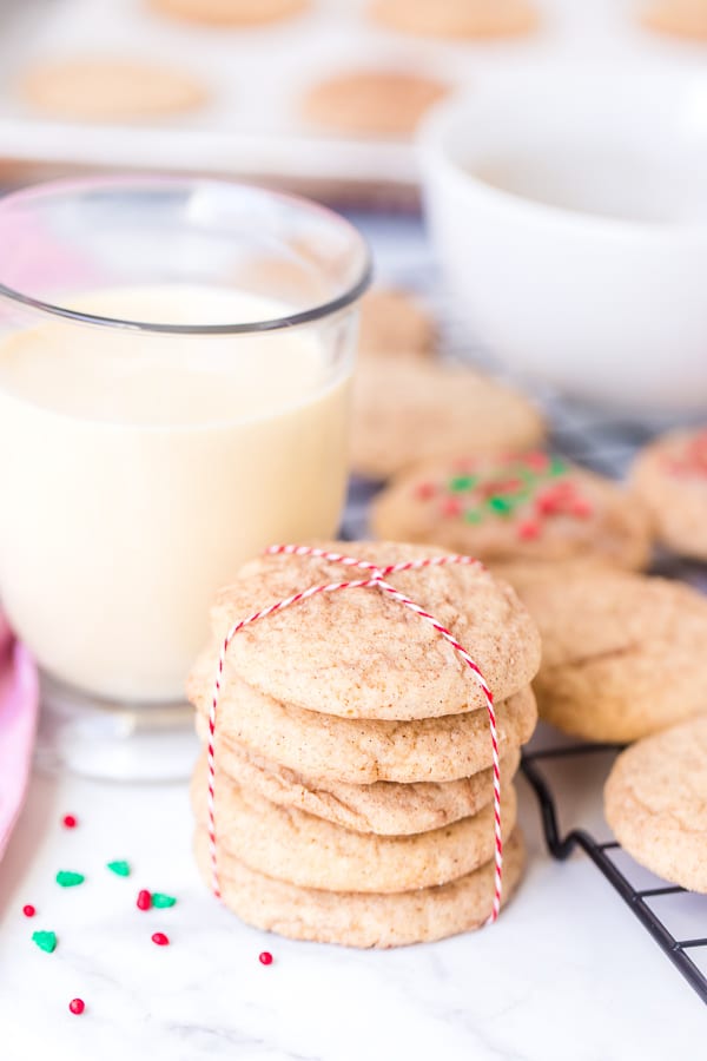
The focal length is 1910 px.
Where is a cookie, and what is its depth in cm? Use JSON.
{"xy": [357, 736], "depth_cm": 42.0}
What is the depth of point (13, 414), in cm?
46.4
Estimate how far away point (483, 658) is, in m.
0.429
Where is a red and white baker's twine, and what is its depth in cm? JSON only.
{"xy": [405, 601], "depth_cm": 44.0}
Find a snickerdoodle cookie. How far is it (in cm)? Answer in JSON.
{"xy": [376, 634], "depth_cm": 43.0}
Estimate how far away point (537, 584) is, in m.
0.524
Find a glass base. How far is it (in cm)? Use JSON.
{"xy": [113, 737], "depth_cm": 50.4}
